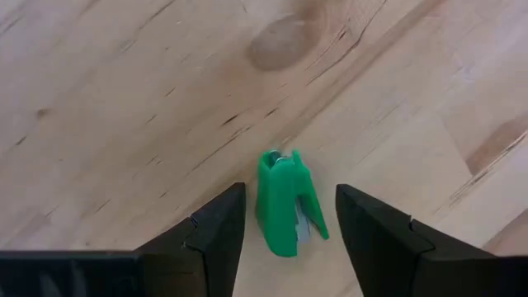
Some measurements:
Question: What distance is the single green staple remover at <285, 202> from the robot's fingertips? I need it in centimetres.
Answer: 0.8 centimeters.

